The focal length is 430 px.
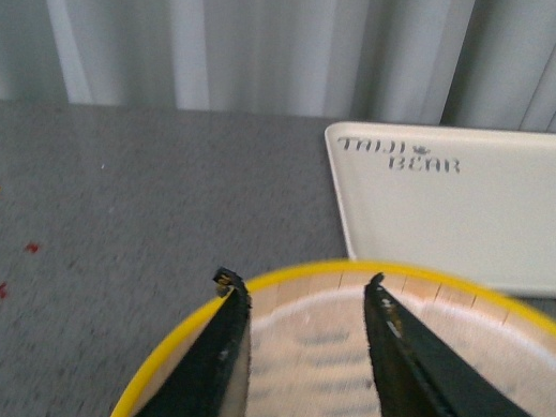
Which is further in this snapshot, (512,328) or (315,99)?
(315,99)

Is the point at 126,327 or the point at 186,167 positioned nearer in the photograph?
the point at 126,327

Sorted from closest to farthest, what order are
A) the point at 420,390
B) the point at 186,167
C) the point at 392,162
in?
the point at 420,390 → the point at 186,167 → the point at 392,162

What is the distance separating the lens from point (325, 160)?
0.48m

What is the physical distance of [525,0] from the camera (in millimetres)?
480

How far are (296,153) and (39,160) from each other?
27.9 cm

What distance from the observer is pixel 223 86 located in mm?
551

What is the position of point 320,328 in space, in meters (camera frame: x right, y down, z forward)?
(0.023, 0.064, 0.229)

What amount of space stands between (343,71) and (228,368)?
51.6 cm

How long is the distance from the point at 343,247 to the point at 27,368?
9.13 inches

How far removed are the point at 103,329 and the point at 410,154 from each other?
39.2 cm

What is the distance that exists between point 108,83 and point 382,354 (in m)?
0.55

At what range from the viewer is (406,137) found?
1.819ft

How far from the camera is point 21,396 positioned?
0.727 ft

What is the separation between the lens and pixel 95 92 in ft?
1.80

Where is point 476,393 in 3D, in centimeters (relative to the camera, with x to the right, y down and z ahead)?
(3.0, 2.9, 6.6)

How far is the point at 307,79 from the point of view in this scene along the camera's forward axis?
0.54 m

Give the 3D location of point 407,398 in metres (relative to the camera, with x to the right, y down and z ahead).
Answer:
(0.023, 0.034, 0.076)

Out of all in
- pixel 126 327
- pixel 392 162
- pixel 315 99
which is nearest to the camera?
pixel 126 327

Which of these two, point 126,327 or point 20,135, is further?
point 20,135

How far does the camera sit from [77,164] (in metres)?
0.44

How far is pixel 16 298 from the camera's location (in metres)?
0.28

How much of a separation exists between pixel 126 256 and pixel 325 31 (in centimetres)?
35.2
